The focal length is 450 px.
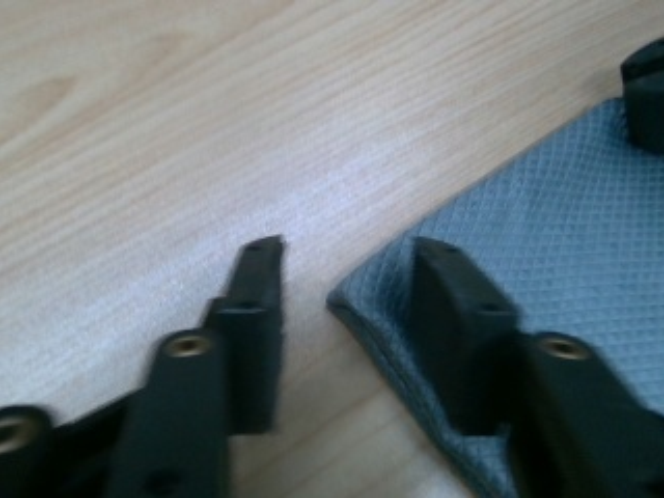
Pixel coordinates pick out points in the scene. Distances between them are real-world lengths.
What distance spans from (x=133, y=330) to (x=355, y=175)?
72mm

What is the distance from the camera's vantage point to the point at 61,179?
0.116m

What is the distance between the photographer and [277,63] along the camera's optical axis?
5.65 inches

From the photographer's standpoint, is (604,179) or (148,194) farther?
(604,179)

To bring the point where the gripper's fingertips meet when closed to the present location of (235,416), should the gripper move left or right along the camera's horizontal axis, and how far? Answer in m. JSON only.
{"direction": "left", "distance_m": 0.018}

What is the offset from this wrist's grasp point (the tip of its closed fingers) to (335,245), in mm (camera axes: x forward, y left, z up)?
(6, 2, 8)

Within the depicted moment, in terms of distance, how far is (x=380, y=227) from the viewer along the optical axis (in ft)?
0.408

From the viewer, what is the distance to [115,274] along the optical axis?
10.8 centimetres

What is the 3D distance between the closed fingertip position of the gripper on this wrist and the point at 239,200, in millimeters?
35

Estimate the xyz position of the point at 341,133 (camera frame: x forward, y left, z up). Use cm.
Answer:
(13.5, -0.3, 3.4)

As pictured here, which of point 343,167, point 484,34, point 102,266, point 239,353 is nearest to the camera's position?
point 239,353

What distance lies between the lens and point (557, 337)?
0.237 feet

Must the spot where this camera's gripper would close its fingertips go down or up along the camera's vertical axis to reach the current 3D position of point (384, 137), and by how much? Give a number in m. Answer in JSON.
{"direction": "up", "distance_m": 0.041}

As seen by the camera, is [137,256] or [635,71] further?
[635,71]

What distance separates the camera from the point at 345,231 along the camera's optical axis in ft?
0.401

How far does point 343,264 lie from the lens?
0.388ft

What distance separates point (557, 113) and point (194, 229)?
12.1cm

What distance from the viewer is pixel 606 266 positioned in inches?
5.06

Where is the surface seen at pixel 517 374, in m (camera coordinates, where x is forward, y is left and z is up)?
(0.070, -0.028, -0.019)

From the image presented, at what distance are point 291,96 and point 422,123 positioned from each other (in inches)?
1.63

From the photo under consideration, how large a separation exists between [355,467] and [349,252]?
0.170ft

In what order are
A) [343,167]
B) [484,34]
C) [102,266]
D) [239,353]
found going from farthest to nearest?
1. [484,34]
2. [343,167]
3. [102,266]
4. [239,353]

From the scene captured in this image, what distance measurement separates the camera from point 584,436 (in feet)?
0.174

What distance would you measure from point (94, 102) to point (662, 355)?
166 millimetres

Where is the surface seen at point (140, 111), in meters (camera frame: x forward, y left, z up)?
(0.129, 0.057, 0.041)

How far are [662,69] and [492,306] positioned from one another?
0.114 meters

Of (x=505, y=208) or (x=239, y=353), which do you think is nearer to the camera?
(x=239, y=353)
